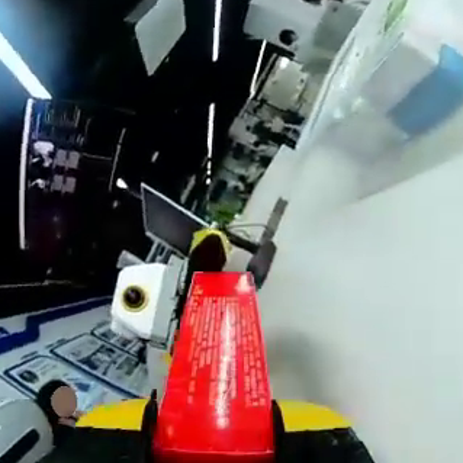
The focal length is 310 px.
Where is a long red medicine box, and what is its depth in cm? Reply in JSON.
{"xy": [214, 375], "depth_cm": 11.6}
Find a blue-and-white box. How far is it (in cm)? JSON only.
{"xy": [418, 80], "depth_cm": 14.0}
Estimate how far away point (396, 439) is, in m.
0.10
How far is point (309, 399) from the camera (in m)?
0.20
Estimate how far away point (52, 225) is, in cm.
102.8
